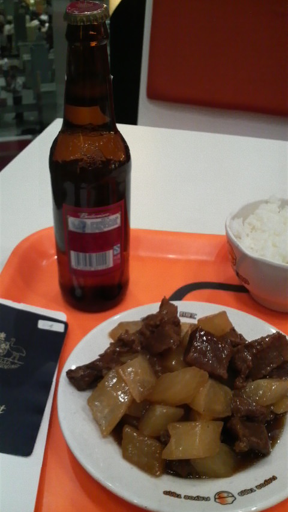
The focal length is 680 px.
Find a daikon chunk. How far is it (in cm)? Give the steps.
Location: (110, 401)
Opposite edges: (102, 434), (116, 370)
Size in pixels = √((116 − 102)² + (434 − 370)²) = 66 px
Real size ≈ 4.3 cm
Depth = focal length × real size / size in pixels = 680 × 4.3 / 66 = 44.3 cm
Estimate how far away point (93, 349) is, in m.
0.49
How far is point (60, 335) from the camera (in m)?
0.53
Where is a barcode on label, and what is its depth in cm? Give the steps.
Location: (91, 260)
Opposite edges: (71, 261), (112, 259)
Size in pixels = √((112 − 71)² + (261 − 259)²) = 41 px
Real size ≈ 3.2 cm
Depth = focal length × real size / size in pixels = 680 × 3.2 / 41 = 53.1 cm
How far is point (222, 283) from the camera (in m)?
0.60
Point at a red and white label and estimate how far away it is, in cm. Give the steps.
Location: (94, 238)
Opposite edges: (91, 274), (96, 208)
Size in pixels = √((96 − 91)² + (274 − 208)²) = 66 px
Real size ≈ 5.0 cm
Depth = focal length × real size / size in pixels = 680 × 5.0 / 66 = 51.5 cm
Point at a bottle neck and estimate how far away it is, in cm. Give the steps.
Location: (88, 79)
Opposite edges: (86, 25), (90, 128)
Size in pixels = √((90 − 86)² + (128 − 25)²) = 103 px
Real size ≈ 7.3 cm
Depth = focal length × real size / size in pixels = 680 × 7.3 / 103 = 48.2 cm
